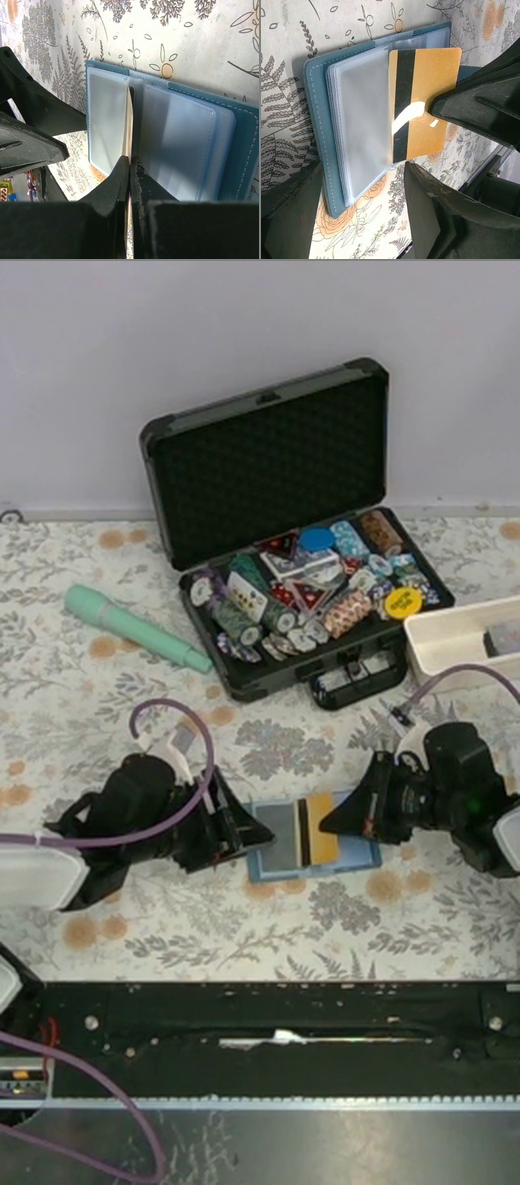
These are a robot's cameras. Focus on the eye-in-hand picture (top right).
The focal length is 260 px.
- How much more distant from the viewpoint is the spot at (294, 78) than the spot at (440, 244) in cm?
- about 4.6 centimetres
- Is the card holder at (320, 110) nearer to the camera than the spot at (418, 14), or the other way round?
- the card holder at (320, 110)
- The spot at (407, 23) or the spot at (301, 197): which one is nearer the camera?
- the spot at (301, 197)
- Distance from the spot at (407, 23) to the card holder at (320, 110) in cm?
- about 10.2 centimetres
